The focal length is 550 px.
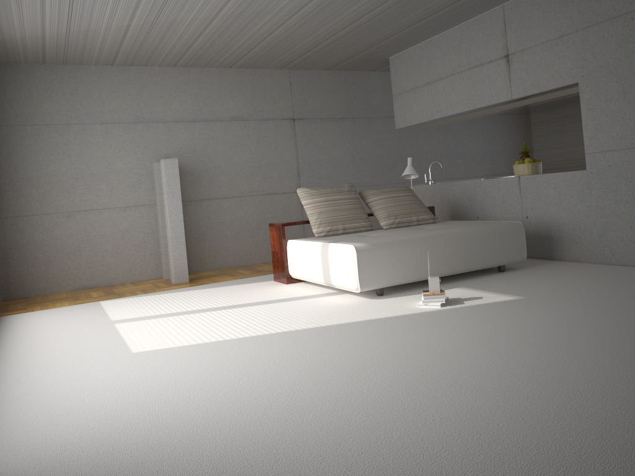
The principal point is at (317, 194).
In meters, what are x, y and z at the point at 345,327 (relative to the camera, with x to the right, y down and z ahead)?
(0.21, 1.00, 4.11)

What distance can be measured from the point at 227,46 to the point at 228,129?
154 cm

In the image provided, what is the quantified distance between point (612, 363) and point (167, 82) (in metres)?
7.10

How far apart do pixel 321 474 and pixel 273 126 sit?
7.38 meters

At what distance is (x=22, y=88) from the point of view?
7396 mm

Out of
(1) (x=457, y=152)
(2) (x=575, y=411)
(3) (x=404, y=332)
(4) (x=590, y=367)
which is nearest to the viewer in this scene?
(2) (x=575, y=411)

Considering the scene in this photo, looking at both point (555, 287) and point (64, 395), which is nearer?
point (64, 395)

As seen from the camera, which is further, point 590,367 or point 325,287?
point 325,287

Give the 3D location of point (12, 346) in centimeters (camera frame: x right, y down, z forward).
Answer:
(-251, 125, 451)

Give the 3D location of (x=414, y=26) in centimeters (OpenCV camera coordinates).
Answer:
(131, -225, 737)

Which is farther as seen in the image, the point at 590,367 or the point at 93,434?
the point at 590,367

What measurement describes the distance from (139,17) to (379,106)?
499 cm

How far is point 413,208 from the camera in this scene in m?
6.80

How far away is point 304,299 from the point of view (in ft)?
17.6

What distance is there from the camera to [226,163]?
8.62 m

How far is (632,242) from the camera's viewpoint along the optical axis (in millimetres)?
5506

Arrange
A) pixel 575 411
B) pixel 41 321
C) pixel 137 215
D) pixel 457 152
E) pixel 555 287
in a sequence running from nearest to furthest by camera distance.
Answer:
pixel 575 411 → pixel 555 287 → pixel 41 321 → pixel 137 215 → pixel 457 152

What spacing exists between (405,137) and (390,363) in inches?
291

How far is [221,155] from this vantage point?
8.59 m

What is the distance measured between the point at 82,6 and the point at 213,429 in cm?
473

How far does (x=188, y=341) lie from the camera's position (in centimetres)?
411

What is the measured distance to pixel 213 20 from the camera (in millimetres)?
6367

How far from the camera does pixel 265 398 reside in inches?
110
